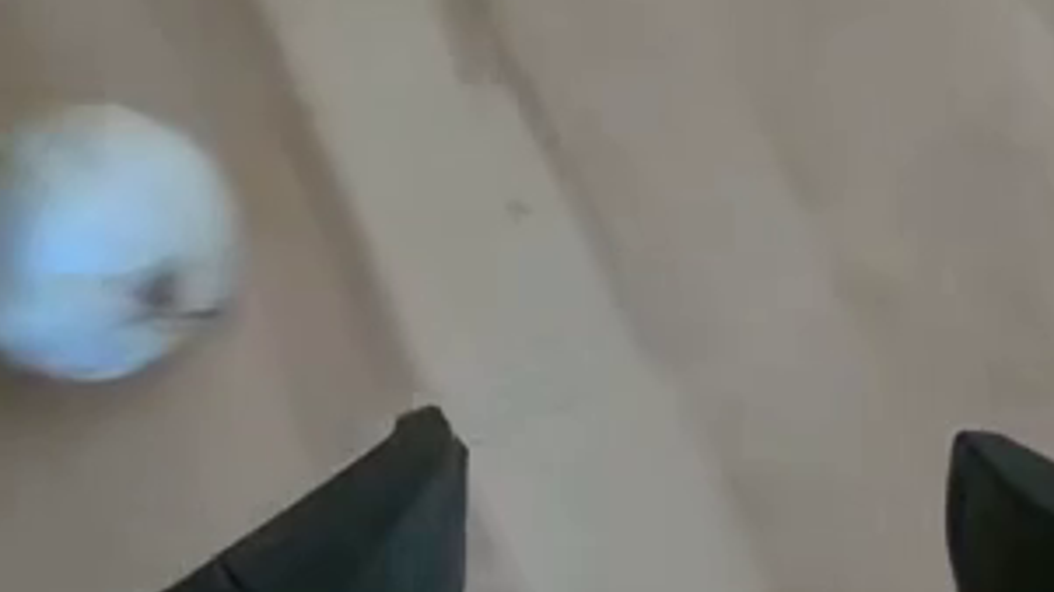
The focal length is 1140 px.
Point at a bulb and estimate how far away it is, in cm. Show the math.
Location: (68, 246)
Opposite edges: (61, 111), (84, 379)
Size in the image = sqrt((84 - 61)^2 + (379 - 111)^2) = 269 px
Real size ≈ 4.4 cm
Distance = focal length * real size / size in the image = 1140 * 4.4 / 269 = 18.6 cm
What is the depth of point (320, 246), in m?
0.23
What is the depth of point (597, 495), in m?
0.22
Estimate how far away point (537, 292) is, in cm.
23.4
